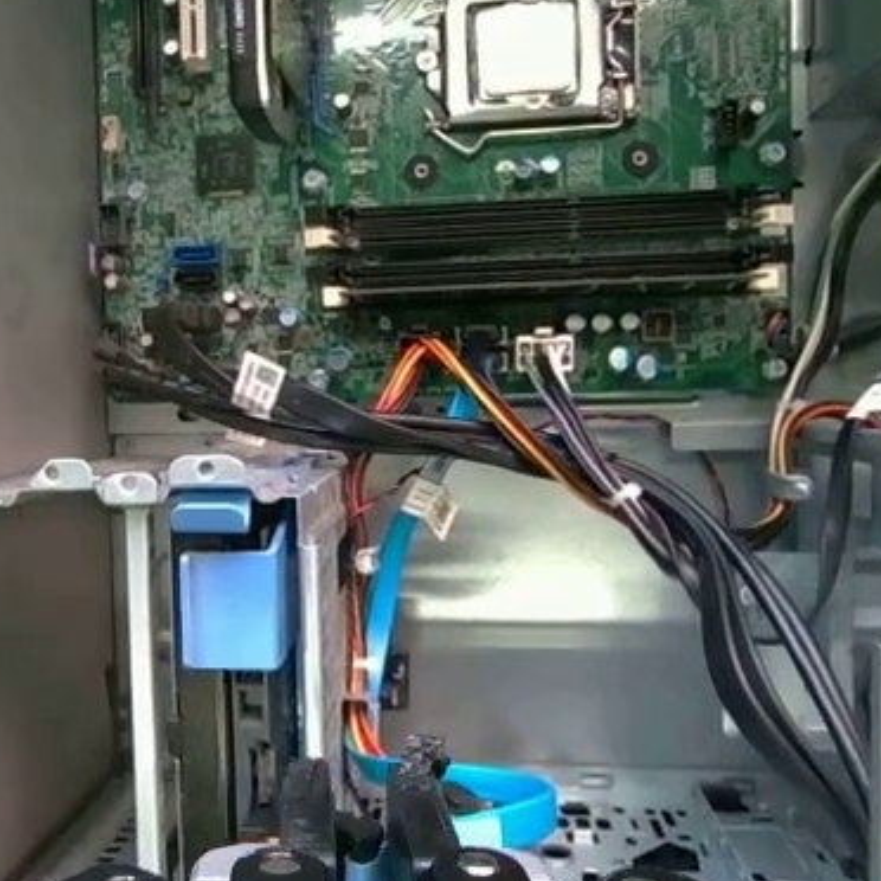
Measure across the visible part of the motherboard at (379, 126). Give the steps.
True size ≈ 24.3 cm
Opposite edges: (100, 126), (792, 126)
Size in pixels = 792 - 100 = 692 px
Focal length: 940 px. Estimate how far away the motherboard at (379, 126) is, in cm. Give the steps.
Depth = focal length * true size / size in pixels = 940 * 24.3 / 692 = 33.0 cm
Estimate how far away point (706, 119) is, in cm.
31.9
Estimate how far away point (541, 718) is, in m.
0.35
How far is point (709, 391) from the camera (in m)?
0.33
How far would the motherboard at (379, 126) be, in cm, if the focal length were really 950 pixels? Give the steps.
Depth = focal length * true size / size in pixels = 950 * 24.3 / 692 = 33.4 cm
